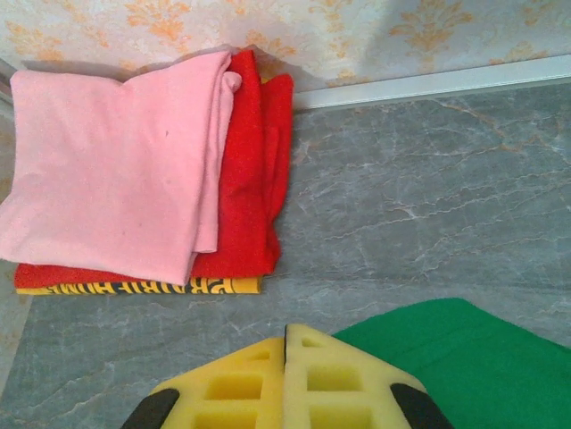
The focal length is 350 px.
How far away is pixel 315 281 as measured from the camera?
0.271 m

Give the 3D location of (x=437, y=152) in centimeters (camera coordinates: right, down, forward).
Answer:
(12.3, -4.9, 27.4)

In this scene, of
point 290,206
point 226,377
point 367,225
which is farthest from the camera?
point 290,206

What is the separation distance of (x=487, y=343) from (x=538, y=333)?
31 millimetres

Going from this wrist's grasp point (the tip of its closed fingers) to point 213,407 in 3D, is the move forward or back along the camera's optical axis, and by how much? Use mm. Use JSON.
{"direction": "back", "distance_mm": 35}

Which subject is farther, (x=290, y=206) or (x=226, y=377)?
(x=290, y=206)

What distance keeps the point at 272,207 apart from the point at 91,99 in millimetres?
216

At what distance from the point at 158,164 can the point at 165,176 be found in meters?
0.014

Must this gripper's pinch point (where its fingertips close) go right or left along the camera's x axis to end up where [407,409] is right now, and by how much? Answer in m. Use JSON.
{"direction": "right", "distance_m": 0.019}

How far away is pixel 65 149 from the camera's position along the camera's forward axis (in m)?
0.335

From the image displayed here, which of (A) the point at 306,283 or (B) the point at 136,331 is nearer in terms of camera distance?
(A) the point at 306,283

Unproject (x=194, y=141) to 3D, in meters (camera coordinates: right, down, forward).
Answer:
(-0.072, -0.061, 0.289)

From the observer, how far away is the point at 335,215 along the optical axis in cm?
28.4

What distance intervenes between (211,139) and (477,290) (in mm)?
227

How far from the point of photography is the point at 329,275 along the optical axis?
26.9cm

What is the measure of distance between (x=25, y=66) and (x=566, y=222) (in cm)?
50.9

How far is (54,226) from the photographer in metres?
0.301

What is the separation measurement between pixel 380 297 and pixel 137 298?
21.4 cm

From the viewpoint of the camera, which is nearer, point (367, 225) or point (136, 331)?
point (367, 225)

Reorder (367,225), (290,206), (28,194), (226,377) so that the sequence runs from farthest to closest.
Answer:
(28,194) → (290,206) → (367,225) → (226,377)

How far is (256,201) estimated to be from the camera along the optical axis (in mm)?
284

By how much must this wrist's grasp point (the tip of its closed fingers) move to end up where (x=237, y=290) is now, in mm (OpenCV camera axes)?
(-36, 26, 188)

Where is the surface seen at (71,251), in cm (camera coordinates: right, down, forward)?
(-17.2, 3.0, 28.6)

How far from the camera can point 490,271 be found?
0.234 m

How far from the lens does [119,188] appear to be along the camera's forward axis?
29.7cm

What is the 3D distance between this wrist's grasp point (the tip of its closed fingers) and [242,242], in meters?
0.181

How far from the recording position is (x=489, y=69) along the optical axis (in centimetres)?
29.3
